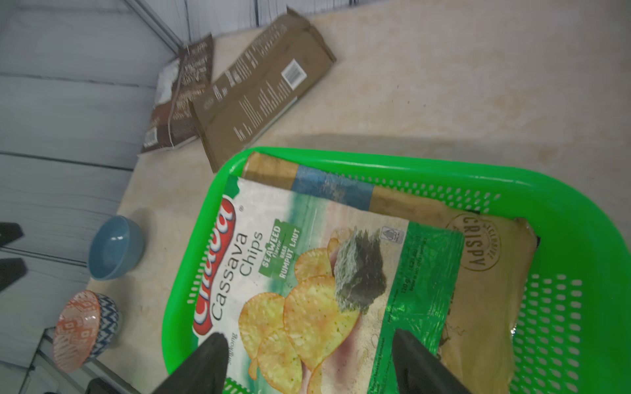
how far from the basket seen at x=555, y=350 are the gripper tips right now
Estimated at 19.3 cm.
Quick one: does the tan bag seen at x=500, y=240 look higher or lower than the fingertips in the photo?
The tan bag seen at x=500, y=240 is higher in the photo.
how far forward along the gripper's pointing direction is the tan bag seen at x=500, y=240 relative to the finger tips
8.9 cm or so.
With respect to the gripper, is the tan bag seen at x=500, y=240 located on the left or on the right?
Right!
